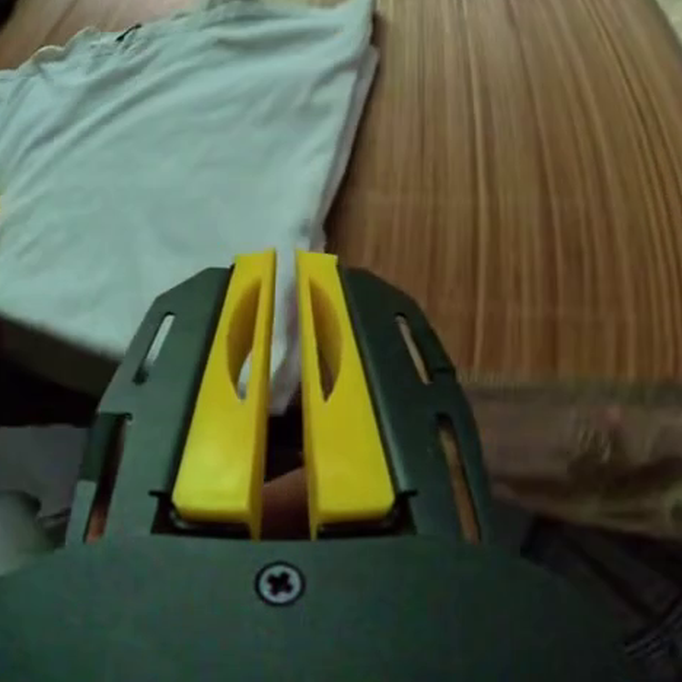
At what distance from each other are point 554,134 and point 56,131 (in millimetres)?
469

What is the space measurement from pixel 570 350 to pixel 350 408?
16.6 centimetres

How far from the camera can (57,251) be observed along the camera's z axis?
0.281 meters

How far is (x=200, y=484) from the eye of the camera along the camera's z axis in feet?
0.211

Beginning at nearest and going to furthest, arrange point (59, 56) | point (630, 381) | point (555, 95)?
point (630, 381)
point (555, 95)
point (59, 56)

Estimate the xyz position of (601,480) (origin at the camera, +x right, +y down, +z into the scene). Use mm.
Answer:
(169, 95, 232)

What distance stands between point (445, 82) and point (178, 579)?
0.312 metres

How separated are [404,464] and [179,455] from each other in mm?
39

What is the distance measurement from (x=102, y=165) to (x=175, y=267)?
15.3 centimetres

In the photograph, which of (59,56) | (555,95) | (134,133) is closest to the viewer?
(555,95)

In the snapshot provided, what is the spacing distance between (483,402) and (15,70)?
0.717m

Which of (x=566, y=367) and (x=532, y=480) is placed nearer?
(x=566, y=367)

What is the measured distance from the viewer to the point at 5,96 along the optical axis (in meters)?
0.376

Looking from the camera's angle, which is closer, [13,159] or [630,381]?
[630,381]

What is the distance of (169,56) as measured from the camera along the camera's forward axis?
12.21 inches

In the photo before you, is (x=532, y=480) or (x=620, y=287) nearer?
(x=620, y=287)

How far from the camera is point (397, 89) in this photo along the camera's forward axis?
0.257m

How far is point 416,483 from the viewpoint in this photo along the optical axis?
0.068 m

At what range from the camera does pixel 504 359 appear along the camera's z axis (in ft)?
0.668

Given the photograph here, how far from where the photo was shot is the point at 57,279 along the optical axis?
10.68 inches

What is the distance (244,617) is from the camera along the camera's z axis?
0.046 meters

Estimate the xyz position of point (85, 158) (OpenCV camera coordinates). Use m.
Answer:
(-0.239, -0.166, 0.304)

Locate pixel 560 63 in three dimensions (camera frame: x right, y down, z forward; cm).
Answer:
(17.0, -19.4, 23.1)
